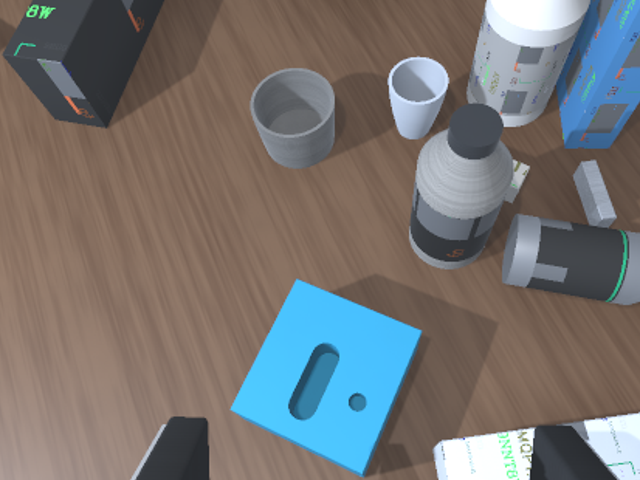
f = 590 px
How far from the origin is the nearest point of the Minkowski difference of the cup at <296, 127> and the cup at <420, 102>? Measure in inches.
1.7 inches.
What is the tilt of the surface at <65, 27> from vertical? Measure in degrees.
90 degrees.
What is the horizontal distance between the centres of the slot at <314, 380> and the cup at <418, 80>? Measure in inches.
9.6 inches.
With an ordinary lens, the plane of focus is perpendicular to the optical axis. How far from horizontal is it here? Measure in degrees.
25 degrees.
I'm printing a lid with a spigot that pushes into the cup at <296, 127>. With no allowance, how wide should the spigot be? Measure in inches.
2.5 inches.
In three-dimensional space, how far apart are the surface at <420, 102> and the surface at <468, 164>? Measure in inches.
4.7 inches.
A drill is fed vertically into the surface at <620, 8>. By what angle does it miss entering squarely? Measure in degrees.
90 degrees.
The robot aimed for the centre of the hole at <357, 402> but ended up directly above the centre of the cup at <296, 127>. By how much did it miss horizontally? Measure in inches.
9.5 inches.
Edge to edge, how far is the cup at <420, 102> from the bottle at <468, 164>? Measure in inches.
2.1 inches.
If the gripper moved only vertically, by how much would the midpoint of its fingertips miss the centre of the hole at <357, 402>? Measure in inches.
2.1 inches.
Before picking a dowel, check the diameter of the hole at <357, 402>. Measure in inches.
0.5 inches.
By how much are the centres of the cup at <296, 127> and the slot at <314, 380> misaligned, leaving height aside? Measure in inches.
8.8 inches.
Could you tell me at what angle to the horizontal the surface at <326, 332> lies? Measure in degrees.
0 degrees.
